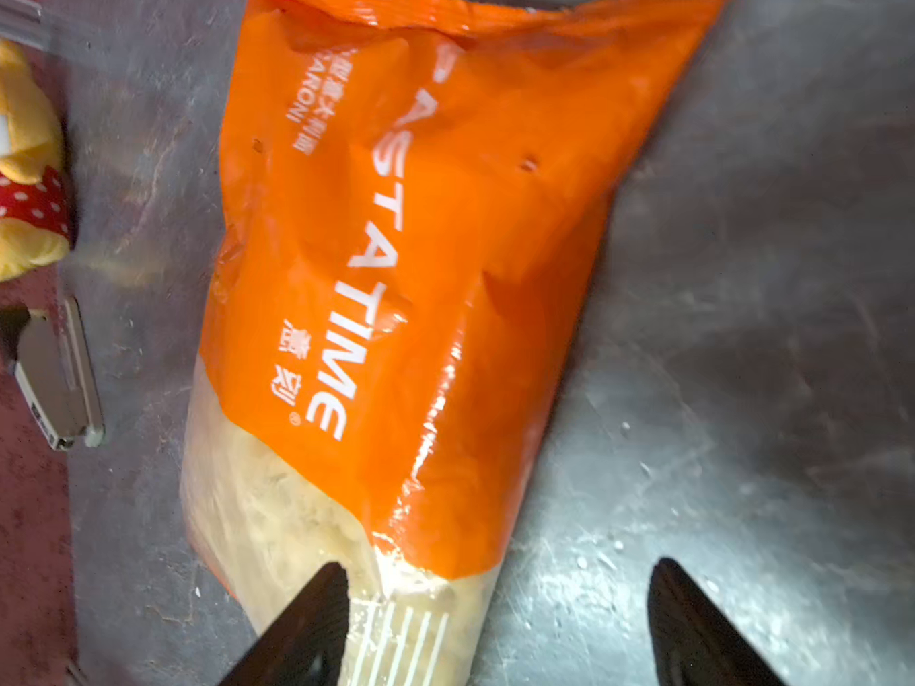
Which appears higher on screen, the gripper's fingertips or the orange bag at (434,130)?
the orange bag at (434,130)
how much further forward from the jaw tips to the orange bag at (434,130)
around 7.4 cm
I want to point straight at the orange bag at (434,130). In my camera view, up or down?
up
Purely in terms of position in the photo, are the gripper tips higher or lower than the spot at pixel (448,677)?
higher
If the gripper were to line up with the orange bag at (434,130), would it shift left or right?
left
